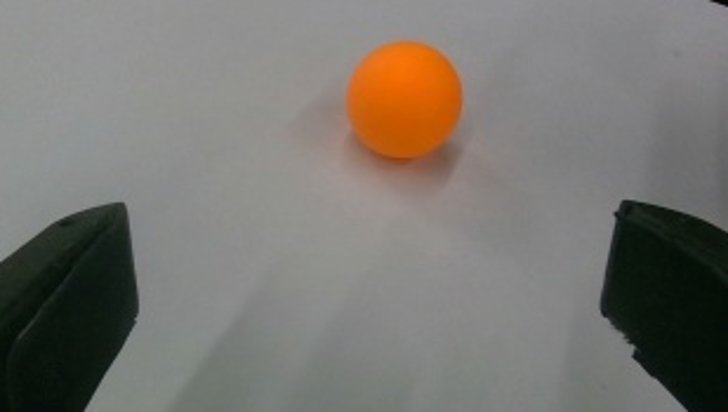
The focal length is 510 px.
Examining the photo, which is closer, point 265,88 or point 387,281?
point 387,281

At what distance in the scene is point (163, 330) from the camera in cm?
13.2

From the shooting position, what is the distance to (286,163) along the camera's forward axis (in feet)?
0.592

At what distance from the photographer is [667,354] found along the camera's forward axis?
0.254 feet

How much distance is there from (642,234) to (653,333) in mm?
15

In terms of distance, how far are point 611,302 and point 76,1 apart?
248 mm

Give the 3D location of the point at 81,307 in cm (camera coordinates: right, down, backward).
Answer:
(-3.8, 1.4, -6.6)

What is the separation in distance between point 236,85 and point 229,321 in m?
0.106

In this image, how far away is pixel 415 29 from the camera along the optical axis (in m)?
0.257

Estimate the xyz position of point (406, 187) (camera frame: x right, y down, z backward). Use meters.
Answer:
(0.014, -0.007, -0.183)

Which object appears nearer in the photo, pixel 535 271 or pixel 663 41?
pixel 535 271

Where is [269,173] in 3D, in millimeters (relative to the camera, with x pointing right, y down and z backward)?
(-33, -12, -176)

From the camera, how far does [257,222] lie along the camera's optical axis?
0.161 m

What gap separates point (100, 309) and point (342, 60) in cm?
18.0

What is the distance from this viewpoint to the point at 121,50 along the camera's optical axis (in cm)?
20.6

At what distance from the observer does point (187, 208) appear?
0.160 meters

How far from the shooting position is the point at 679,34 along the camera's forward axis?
0.977 ft

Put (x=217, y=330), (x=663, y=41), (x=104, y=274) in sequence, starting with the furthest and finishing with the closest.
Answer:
(x=663, y=41), (x=217, y=330), (x=104, y=274)

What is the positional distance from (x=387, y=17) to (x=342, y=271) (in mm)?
158

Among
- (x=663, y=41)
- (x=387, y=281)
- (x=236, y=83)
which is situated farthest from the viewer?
(x=663, y=41)

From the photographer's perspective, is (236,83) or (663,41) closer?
(236,83)

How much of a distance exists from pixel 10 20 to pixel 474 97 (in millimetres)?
206

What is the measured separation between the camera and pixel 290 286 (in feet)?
0.487
